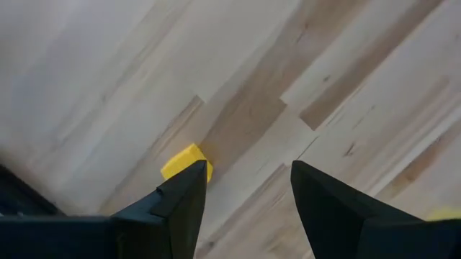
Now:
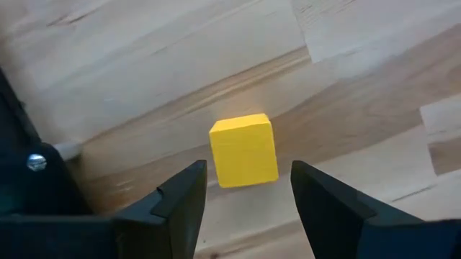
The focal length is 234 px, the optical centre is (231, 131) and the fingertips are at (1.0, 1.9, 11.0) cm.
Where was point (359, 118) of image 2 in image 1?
[249, 120]
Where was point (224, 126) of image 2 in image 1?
[172, 162]
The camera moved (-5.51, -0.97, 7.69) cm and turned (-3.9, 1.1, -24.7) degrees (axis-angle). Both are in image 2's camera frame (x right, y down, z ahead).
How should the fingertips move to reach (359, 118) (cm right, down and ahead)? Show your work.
Match in image 1: (249, 120)
Lens distortion: small
Without the rotation = (249, 120) rotated by (3.9, -1.1, 24.7) degrees = (251, 112)
Shift in x = 251 − 359 = -108 px
Pixels from centre = 251 − 231 = 20 px
Depth = (focal length × move right − pixels from centre × move ahead) ÷ shift = (234 × (-5.51) − 20 × 7.69) ÷ (-108) = (-1289.34 − 153.8) ÷ (-108) = -1443.14 ÷ (-108) = 13.4 cm
Right of the camera = (x − centre x) × depth ÷ focal length = (359 − 231) × 13.4 ÷ 234 = 7.3 cm
Down from the camera = (y − centre y) × depth ÷ focal length = (118 − 131) × 13.4 ÷ 234 = -0.7 cm
From the fingertips = (right, down, depth) − fingertips = (7.3, -0.7, 13.4) − (1.0, 1.9, 11.0) = (6.3, -2.6, 2.4) cm
Would closing now pinch that exact spot? no
